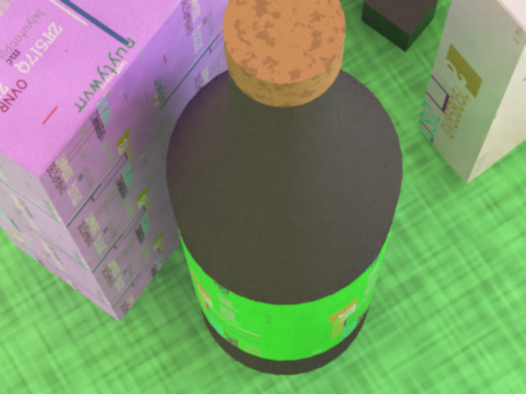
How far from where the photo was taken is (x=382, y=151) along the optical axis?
0.444 m

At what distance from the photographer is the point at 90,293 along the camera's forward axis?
2.012ft

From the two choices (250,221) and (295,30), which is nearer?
(295,30)

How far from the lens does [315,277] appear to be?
451 mm

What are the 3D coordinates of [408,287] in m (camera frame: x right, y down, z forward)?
(0.064, 0.040, 0.640)

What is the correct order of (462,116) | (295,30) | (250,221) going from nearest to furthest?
1. (295,30)
2. (250,221)
3. (462,116)

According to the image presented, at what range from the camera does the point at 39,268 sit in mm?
645

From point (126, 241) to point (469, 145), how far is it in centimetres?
15.5

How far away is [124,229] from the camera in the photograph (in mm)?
547

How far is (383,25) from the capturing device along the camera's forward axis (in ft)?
2.170

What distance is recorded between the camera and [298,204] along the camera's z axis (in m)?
0.422

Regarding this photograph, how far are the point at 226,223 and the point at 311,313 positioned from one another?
81 millimetres

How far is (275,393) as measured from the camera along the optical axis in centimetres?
62.8

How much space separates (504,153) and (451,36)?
11.6 cm

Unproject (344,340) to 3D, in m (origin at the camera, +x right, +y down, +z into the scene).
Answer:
(0.034, 0.060, 0.600)

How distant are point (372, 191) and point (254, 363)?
0.626 feet

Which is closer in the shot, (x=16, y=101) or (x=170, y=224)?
(x=16, y=101)

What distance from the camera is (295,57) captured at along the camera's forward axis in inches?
13.73

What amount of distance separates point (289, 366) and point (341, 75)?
19.2cm

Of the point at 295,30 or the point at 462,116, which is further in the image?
the point at 462,116

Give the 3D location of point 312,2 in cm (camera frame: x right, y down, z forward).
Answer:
(1.2, -4.8, 35.2)

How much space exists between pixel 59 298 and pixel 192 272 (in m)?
0.132

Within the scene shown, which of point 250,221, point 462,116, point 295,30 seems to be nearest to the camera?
point 295,30
